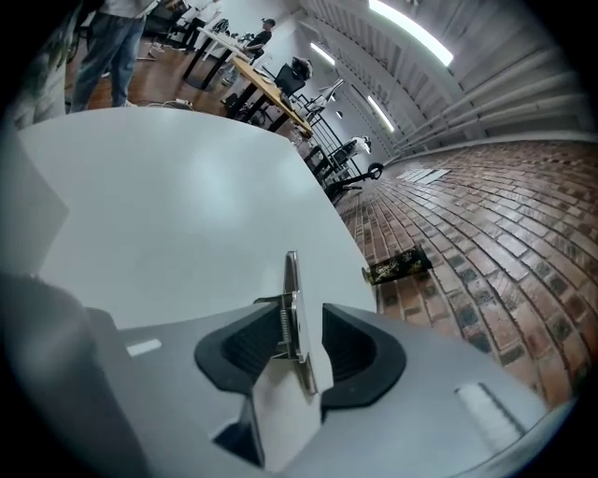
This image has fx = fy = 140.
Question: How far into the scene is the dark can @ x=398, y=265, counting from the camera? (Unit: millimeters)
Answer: 364 millimeters from the camera.

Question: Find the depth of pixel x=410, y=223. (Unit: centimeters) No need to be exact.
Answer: Roughly 65 centimeters.

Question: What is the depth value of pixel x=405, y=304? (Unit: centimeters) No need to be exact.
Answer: Somewhere near 31 centimeters.

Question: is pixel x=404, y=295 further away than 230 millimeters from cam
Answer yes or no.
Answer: yes

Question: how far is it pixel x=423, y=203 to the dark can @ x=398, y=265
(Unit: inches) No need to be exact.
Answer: Straight line: 27 inches.

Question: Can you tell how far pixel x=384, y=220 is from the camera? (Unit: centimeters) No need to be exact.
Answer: About 88 centimeters.

